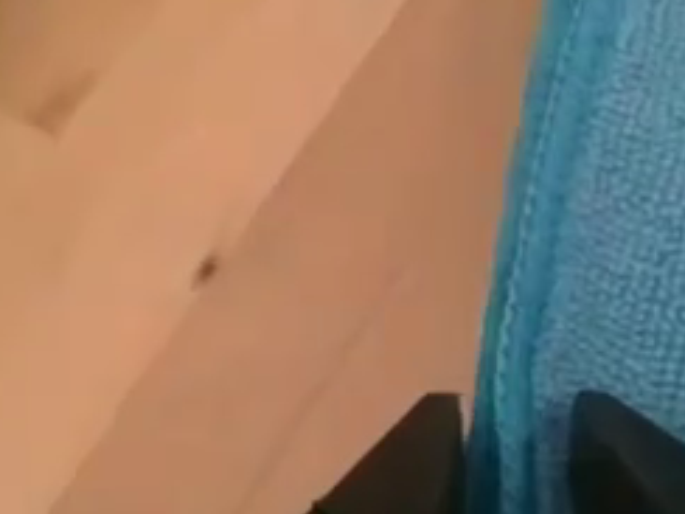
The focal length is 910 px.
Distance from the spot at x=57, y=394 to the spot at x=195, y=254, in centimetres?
Just about 3.1 cm.
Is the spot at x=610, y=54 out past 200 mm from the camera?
No.
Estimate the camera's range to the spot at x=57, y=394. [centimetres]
Somewhere near 14.7 cm.
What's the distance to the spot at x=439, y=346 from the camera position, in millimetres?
The spot at x=439, y=346 sits about 126 mm away.
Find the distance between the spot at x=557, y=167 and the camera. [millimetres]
Roughly 126 mm from the viewpoint.
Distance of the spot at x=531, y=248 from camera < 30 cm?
Yes.
